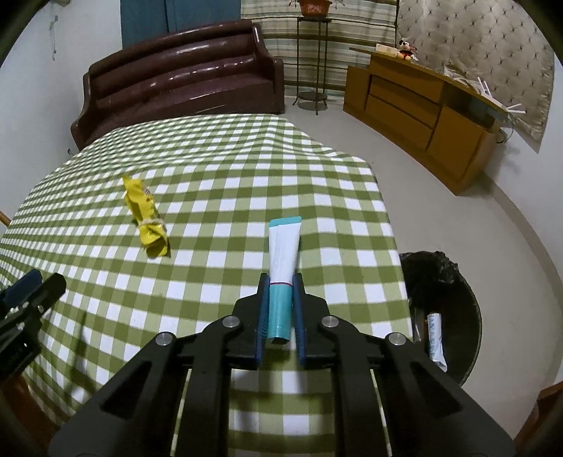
1. How far does the camera sit from the point at column 340, row 133? A rough figure will do. Write numbers in words.
One thousand five hundred six millimetres
2. How far does the camera sit from the point at column 232, row 351? A rough figure will do. Write numbers in words.
Sixty-five millimetres
3. How far does the camera sit from the point at column 369, row 287? A rough figure will do. Write numbers in words.
One hundred thirty-four millimetres
4. How far does the camera sit from the point at column 320, row 236? A rough figure will do. Write numbers in words.
One hundred sixty-three millimetres
5. How far does the camera sit from the point at column 122, row 360? A rough figure will do. Write numbers in words.
One hundred millimetres
6. How far does the camera sit from the point at column 325, row 140? A rough figure will do. Write numbers in words.
One thousand four hundred thirty-three millimetres
